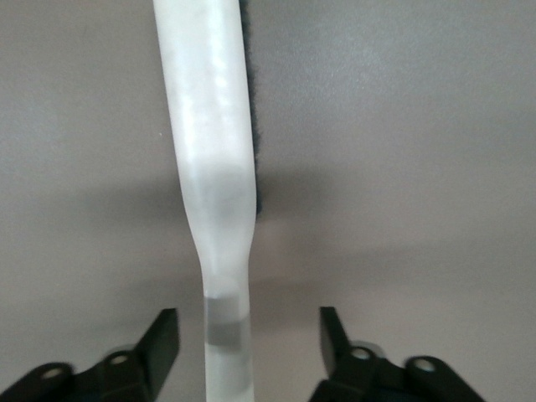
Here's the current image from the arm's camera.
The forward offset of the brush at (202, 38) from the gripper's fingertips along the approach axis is 0.3 inches.
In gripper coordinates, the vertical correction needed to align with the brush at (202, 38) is 5.5 inches up.
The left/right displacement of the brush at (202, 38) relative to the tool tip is 0.9 inches to the left.
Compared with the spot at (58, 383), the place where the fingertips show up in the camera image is higher.
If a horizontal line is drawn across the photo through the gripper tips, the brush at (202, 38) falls above it.
